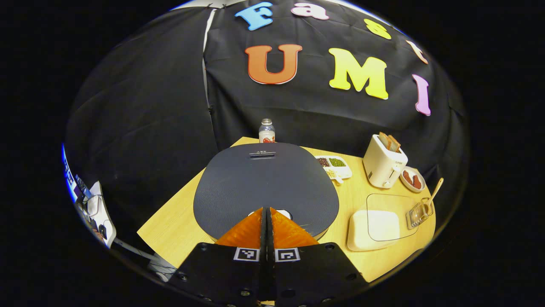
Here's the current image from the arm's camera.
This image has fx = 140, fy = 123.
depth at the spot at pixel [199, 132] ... 73.3 cm
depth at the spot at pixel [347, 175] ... 44.4 cm
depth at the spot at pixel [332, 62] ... 44.6 cm
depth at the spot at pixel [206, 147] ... 81.5 cm
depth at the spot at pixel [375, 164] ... 39.0 cm
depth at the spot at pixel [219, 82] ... 61.2 cm
